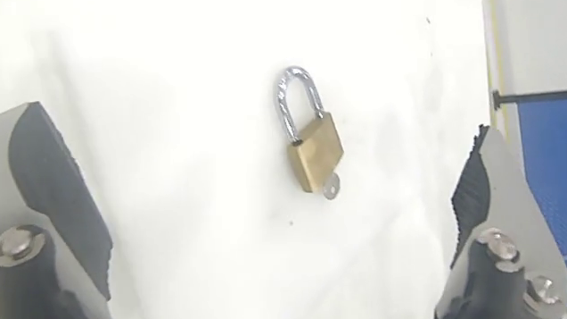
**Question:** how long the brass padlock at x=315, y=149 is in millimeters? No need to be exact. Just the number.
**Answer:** 93

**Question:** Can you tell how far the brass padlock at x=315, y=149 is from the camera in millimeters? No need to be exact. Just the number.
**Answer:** 277

